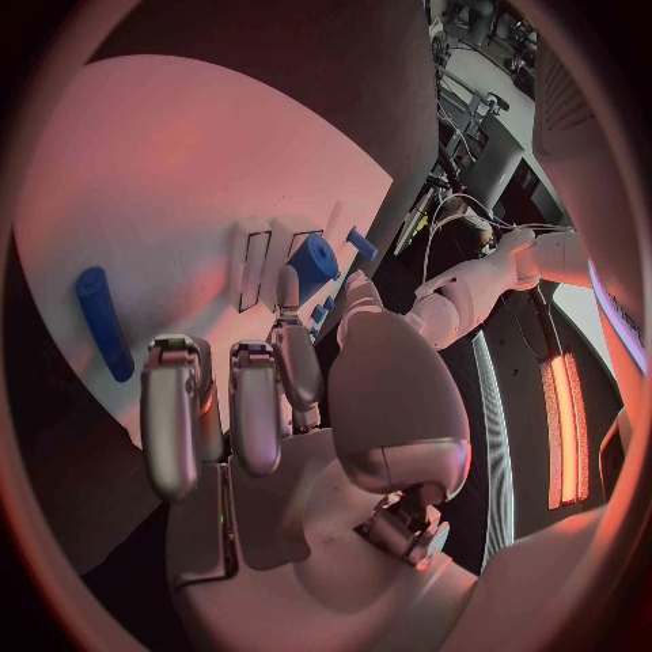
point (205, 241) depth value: 8.6 cm.
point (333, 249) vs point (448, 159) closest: Point (333, 249).
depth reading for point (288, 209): 12.6 cm.
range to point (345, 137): 12.0 cm.
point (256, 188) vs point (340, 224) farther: Point (340, 224).
